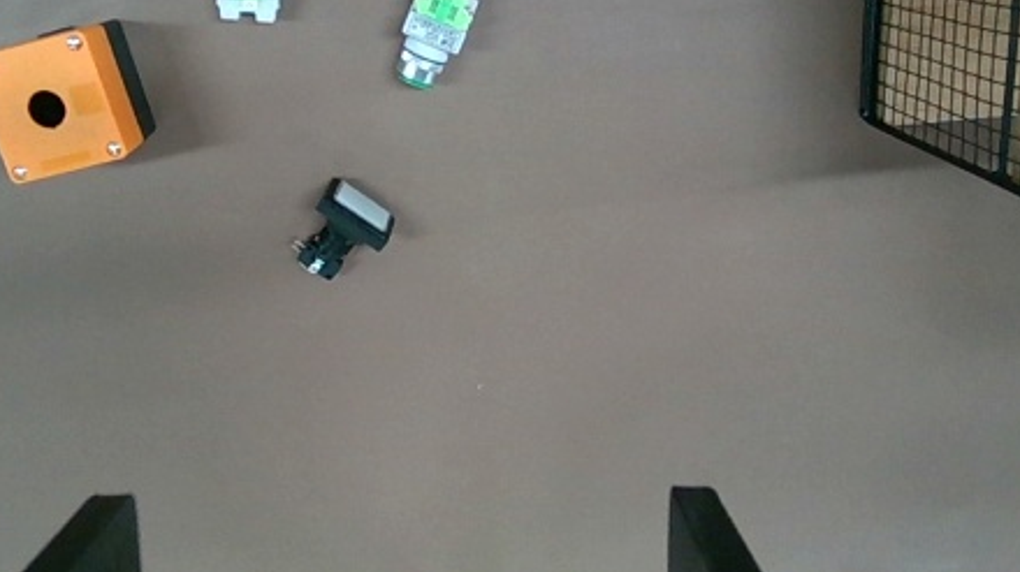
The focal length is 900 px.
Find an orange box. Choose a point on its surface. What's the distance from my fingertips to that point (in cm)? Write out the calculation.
Where the fingertips would meet: pixel (409, 511), depth ≈ 16.4 cm
Orange box: pixel (66, 103), depth ≈ 51.4 cm
Ahead = object depth - fingertip depth = 51.4 - 16.4 = 35.0 cm
Right of the fingertips ≈ -22.0 cm
Down from the fingertips ≈ -10.2 cm
Distance = √(ahead² + right² + down²) = √(35.0² + (-22.0)² + (-10.2)²) = 42.6 cm
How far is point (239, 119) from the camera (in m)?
0.585
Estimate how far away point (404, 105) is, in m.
0.588
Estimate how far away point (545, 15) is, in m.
0.575
